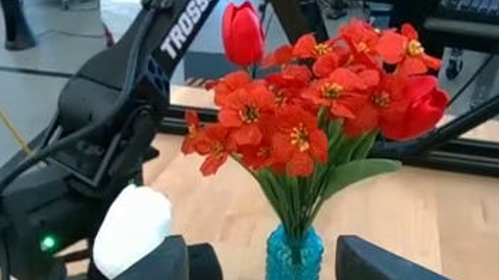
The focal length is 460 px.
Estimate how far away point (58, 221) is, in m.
0.33
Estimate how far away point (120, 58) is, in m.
0.36
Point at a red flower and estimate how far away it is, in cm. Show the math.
Location: (241, 30)
Opposite edges: (223, 36), (263, 32)
Size in the image = √((263 − 223)² + (36 − 32)²) = 40 px
Actual size ≈ 2.9 cm
Depth = focal length × actual size ÷ size in the image = 460 × 2.9 ÷ 40 = 33.4 cm
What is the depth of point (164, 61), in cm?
37.0
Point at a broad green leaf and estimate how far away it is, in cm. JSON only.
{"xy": [361, 169], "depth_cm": 32.7}
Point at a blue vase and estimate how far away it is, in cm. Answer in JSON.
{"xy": [292, 255], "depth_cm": 43.0}
